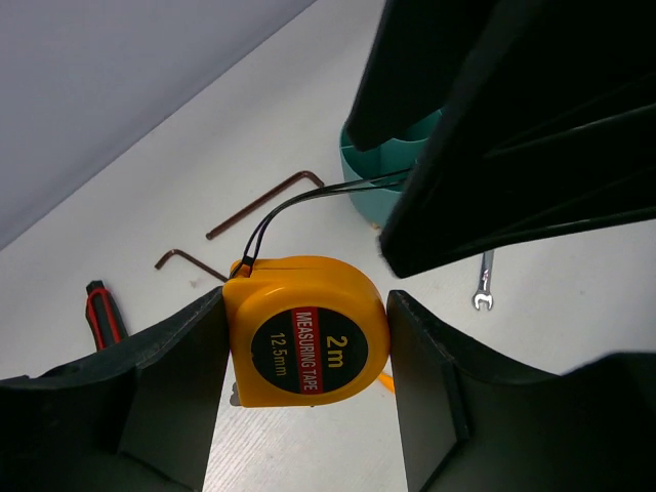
From the camera's viewpoint, the closer of pixel 28,29 and pixel 213,141 is pixel 28,29.
Pixel 166,448 has a depth from the camera of nine centimetres.
The depth of pixel 306,352 is thirteen centimetres.
The vector from pixel 174,258 to pixel 213,141 has a length of nineteen centimetres.
Between pixel 400,22 and pixel 174,258, the one lying at greater depth is pixel 174,258.
The depth at pixel 628,238 is forty-three centimetres.
